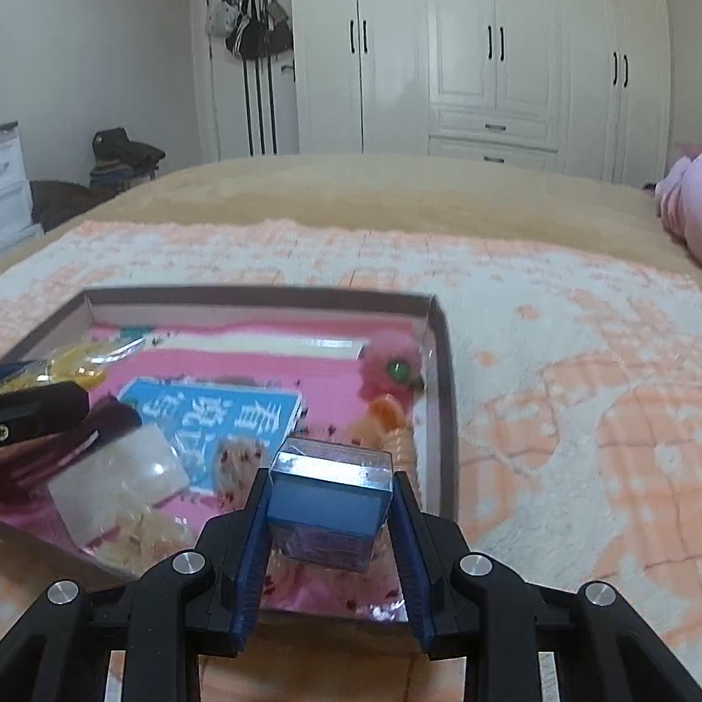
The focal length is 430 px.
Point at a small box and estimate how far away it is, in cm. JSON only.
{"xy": [329, 493], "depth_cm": 10.6}
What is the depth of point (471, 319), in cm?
31.9
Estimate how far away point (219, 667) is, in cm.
12.9
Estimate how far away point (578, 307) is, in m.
0.342
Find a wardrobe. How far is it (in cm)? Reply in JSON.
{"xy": [498, 44], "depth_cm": 170.7}
